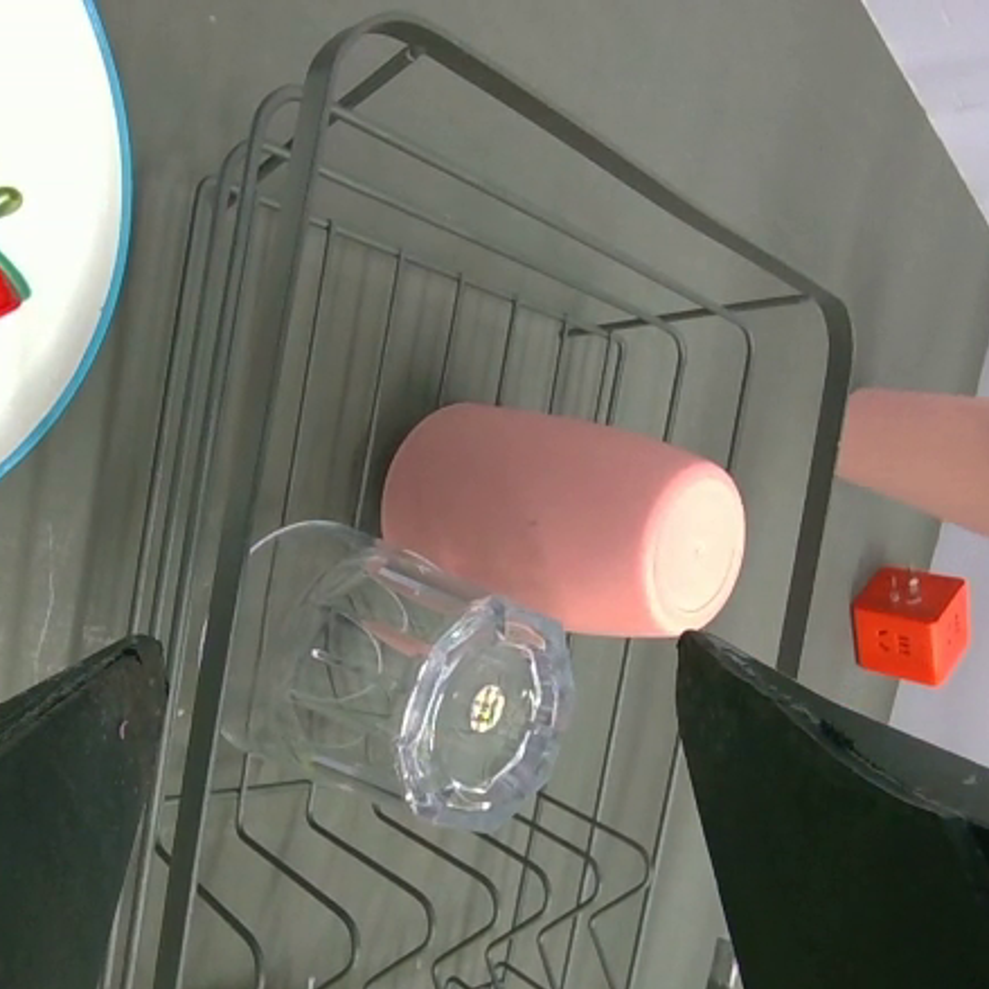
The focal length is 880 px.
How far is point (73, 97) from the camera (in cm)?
23.5
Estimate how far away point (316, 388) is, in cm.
31.7
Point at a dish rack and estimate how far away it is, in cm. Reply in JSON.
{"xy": [377, 280], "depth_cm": 32.7}
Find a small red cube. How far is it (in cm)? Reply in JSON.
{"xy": [911, 613], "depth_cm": 62.2}
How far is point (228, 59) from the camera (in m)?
0.276
